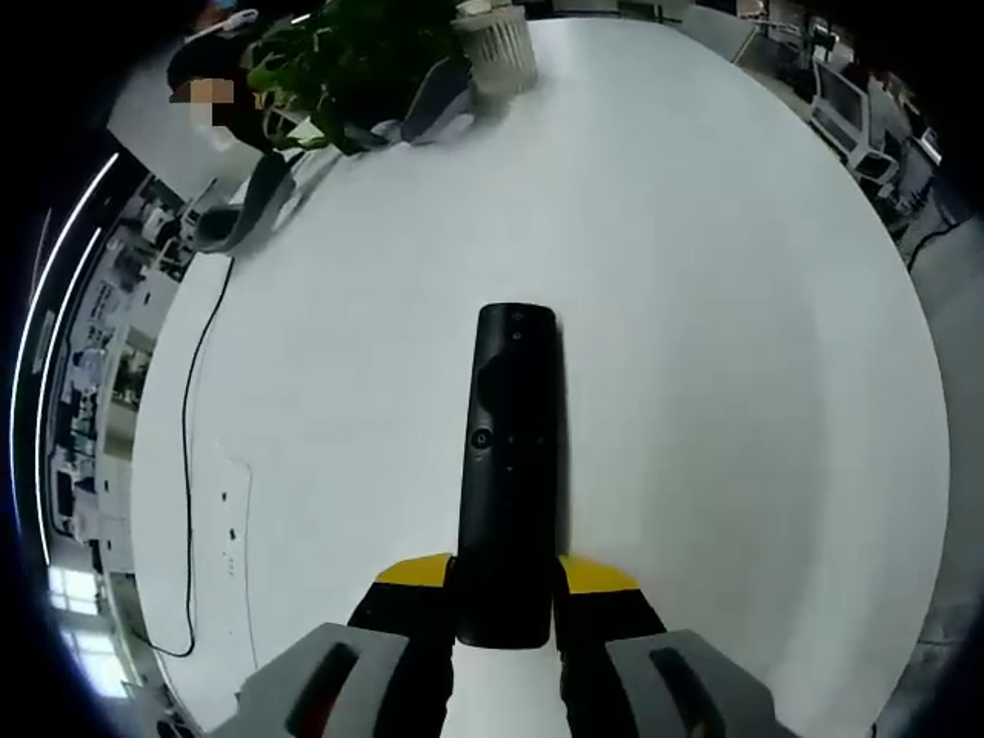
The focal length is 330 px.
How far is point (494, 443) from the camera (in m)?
0.117
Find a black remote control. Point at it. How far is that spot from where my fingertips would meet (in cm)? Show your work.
Where the fingertips would meet: pixel (502, 522), depth ≈ 12.4 cm
Black remote control: pixel (508, 529), depth ≈ 10.7 cm
Forward = object depth - fingertip depth = 10.7 - 12.4 = -1.7 cm
Right of the fingertips ≈ 0.2 cm
Down from the fingertips ≈ -0.4 cm
Distance = √(forward² + right² + down²) = √((-1.7)² + 0.2² + (-0.4)²) = 1.8 cm
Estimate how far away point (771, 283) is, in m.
0.134
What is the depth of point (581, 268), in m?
0.162
